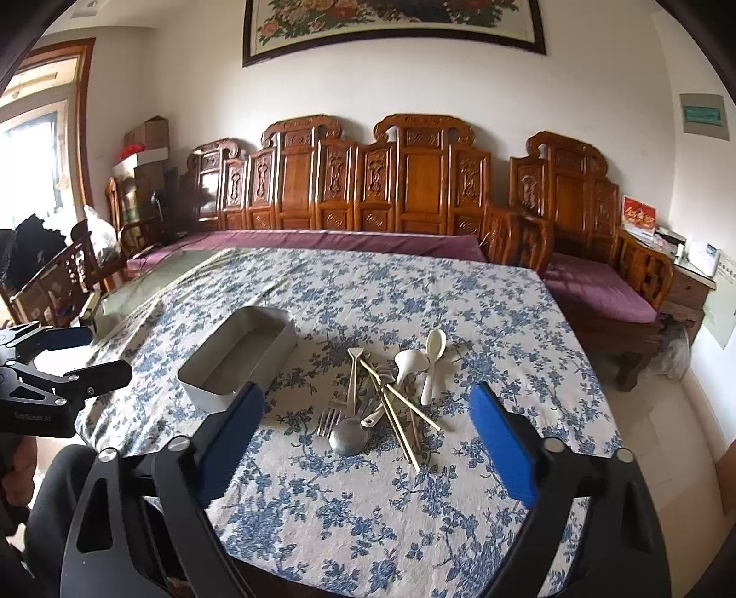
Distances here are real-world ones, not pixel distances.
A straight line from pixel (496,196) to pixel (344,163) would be 83.8 centimetres long.
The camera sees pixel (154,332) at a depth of 51.8 centimetres.
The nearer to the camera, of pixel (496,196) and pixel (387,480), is pixel (387,480).
